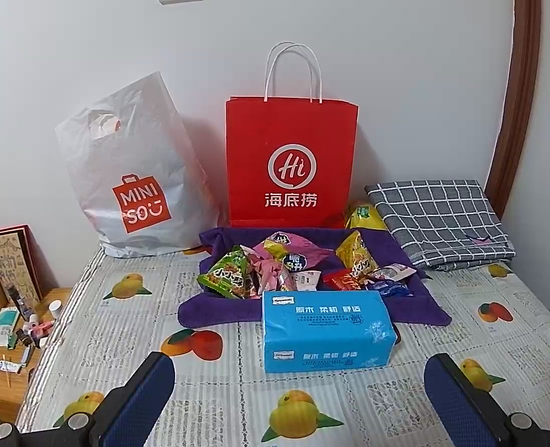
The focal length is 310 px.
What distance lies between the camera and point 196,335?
0.39 m

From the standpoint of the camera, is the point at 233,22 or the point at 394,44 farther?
the point at 394,44

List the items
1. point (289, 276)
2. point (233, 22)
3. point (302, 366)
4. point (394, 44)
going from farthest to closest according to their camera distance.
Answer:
1. point (394, 44)
2. point (233, 22)
3. point (289, 276)
4. point (302, 366)

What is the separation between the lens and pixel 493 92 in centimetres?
60.0

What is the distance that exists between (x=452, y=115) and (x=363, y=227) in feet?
1.23

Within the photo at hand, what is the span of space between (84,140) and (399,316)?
1.872 ft

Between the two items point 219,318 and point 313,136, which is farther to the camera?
point 313,136

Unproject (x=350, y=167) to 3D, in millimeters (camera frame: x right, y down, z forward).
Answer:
(138, -106, 559)

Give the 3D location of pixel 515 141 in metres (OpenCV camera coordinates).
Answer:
(0.623, -0.248, 0.616)

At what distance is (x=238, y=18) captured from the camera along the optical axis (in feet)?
1.65

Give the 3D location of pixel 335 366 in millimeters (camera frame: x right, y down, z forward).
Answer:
(71, 169, 334)

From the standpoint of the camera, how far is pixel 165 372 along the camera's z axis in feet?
0.32

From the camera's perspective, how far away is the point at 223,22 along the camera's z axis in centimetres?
50.4

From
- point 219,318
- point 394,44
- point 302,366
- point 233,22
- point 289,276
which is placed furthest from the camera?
point 394,44

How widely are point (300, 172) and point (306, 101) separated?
0.13 meters

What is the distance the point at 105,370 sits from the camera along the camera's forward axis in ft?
1.05

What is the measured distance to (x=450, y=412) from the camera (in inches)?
2.92

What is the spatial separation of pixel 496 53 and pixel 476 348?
0.71m

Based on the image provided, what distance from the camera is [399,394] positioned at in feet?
0.99

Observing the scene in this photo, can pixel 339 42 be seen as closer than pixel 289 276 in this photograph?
No

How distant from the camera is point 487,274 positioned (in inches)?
20.73

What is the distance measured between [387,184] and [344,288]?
319 mm

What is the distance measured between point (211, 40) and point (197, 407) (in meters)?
0.60
